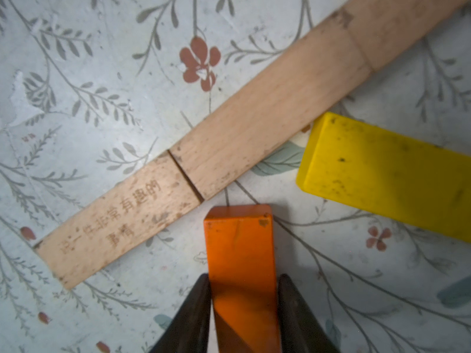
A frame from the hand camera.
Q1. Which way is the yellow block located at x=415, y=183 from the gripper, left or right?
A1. Right.

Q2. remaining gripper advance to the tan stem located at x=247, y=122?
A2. Approx. 1.2 centimetres.

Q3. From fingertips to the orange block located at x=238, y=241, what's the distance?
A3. Approx. 2.8 centimetres.

